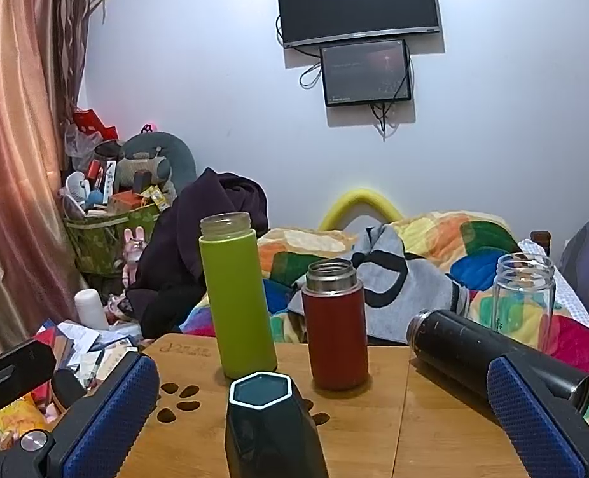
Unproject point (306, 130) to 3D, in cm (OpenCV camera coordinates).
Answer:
(5.4, -53.5, 189.3)

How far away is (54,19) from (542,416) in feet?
8.808

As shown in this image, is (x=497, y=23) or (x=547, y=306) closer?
(x=547, y=306)

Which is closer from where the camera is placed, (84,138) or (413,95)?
(413,95)

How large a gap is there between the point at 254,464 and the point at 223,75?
2.002 m

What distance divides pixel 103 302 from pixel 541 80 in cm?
243.9

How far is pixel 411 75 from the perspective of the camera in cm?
165.8

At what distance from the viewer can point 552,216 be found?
5.330ft

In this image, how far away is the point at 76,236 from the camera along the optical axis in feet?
6.286

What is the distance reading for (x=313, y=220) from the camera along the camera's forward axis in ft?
6.641

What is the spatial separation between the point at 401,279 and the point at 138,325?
2.525 ft

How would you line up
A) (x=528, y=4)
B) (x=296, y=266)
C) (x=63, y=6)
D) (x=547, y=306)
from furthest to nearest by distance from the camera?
(x=63, y=6), (x=528, y=4), (x=296, y=266), (x=547, y=306)

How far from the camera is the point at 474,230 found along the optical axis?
3.152ft

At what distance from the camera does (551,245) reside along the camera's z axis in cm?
165.7

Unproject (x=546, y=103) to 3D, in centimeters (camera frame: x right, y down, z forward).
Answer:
(116.7, -64.8, 148.6)

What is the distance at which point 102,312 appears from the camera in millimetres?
1106

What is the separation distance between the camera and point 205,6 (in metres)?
1.833
